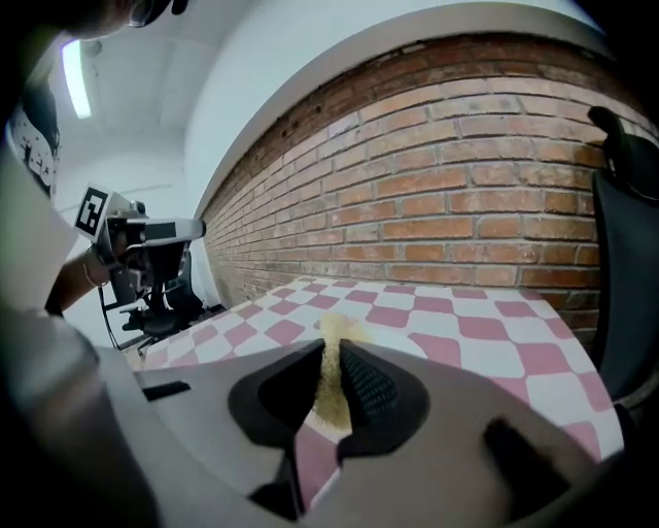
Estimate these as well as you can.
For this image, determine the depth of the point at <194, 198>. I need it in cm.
130.4 centimeters
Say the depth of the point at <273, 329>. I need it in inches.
12.5 inches
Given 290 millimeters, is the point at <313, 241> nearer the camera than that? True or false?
false
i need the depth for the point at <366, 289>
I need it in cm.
44.9 centimeters
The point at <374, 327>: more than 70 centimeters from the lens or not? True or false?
false
